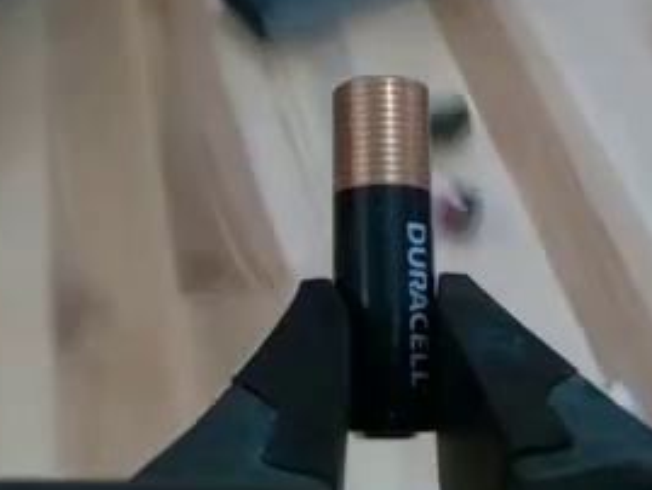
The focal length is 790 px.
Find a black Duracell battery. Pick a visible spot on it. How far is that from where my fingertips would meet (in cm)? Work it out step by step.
Where the fingertips would meet: pixel (361, 320), depth ~ 10.9 cm
Black Duracell battery: pixel (381, 207), depth ~ 10.3 cm
Forward = object depth - fingertip depth = 10.3 - 10.9 = -0.6 cm
Right of the fingertips ~ 0.2 cm
Down from the fingertips ~ -1.6 cm
Total distance = sqrt(forward**2 + right**2 + down**2) = sqrt((-0.6)**2 + 0.2**2 + (-1.6)**2) = 1.7 cm
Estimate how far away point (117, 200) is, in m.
0.295
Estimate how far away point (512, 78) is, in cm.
34.0
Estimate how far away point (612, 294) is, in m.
0.276
